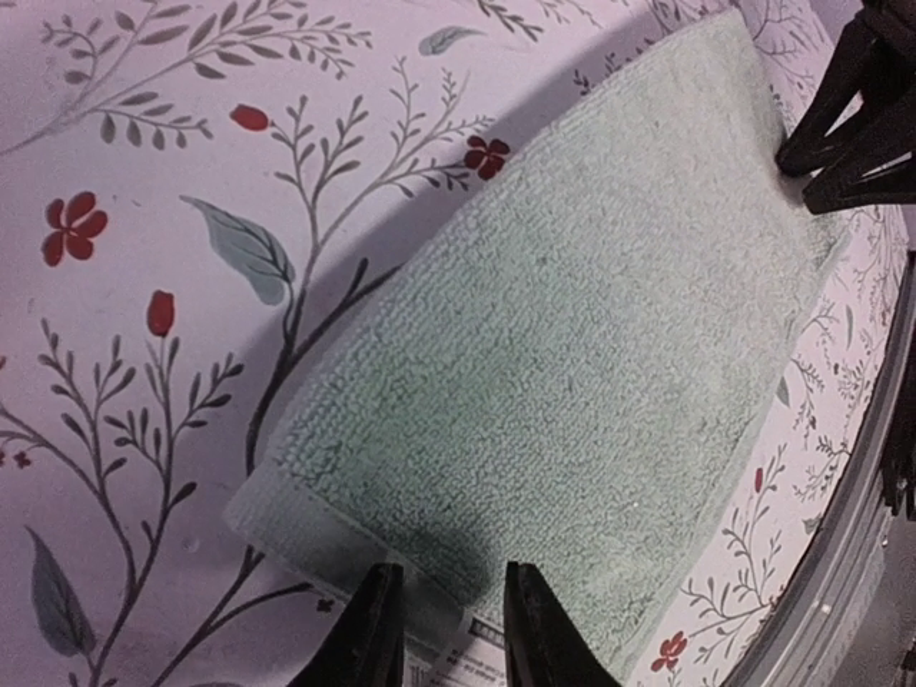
### How far are you from the sage-green towel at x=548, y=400? Measure from the fingertips.
A: 2.9cm
B: 5.0cm
B

